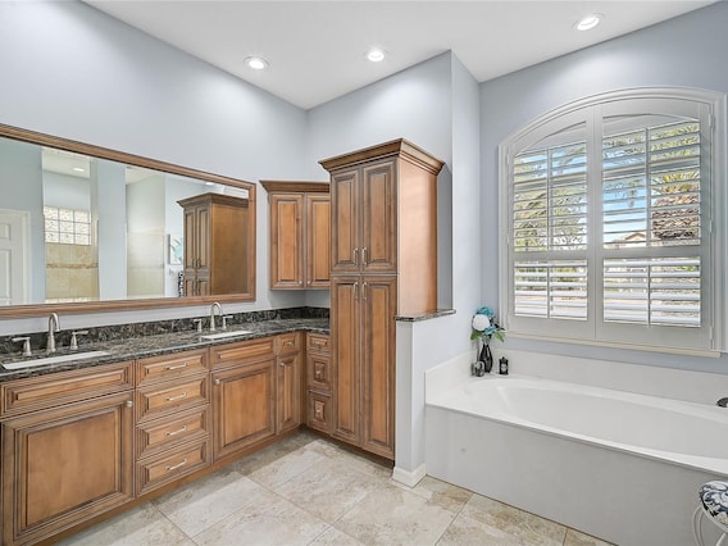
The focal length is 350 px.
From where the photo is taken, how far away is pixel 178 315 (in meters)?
2.80

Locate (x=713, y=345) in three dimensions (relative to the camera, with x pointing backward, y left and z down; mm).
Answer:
(-2277, -2256, 468)

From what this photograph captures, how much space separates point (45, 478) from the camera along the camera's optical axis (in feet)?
5.58

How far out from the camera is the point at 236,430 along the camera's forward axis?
2.55 m

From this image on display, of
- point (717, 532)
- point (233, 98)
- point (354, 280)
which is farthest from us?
point (233, 98)

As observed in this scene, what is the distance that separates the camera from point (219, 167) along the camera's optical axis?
308 cm

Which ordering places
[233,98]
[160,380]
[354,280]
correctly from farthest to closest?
1. [233,98]
2. [354,280]
3. [160,380]

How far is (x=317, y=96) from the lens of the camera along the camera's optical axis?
359cm

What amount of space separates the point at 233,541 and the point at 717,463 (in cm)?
240

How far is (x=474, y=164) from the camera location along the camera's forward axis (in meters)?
3.17

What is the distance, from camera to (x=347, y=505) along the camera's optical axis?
7.00 ft

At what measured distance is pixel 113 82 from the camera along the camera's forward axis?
2.43 metres

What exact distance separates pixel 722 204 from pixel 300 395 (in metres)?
3.29

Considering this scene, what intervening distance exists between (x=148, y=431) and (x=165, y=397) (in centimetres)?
19

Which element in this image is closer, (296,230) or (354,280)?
(354,280)

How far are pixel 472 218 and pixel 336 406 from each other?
1.96m

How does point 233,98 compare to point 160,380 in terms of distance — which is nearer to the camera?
point 160,380

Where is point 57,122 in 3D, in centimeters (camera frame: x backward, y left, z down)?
(-220, 190, -93)

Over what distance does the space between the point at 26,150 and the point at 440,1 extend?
2713 millimetres

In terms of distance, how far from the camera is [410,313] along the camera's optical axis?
8.42 ft

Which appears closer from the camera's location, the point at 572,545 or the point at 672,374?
the point at 572,545

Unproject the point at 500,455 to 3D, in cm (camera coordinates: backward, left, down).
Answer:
(-216, -84, 112)

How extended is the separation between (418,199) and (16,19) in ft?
8.68
